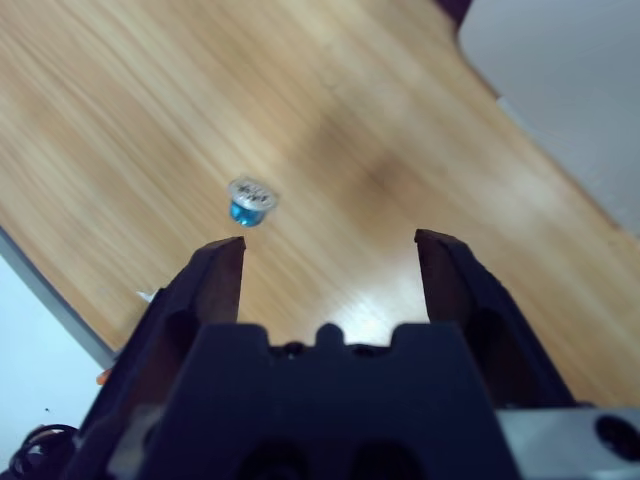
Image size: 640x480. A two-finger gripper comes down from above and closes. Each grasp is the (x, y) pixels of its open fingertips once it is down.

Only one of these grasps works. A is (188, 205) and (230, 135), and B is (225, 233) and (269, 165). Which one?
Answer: B

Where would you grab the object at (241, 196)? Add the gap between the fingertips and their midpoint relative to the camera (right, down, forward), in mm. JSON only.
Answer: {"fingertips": [[232, 230], [265, 173]], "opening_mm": 52, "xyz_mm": [-62, -40, 232]}

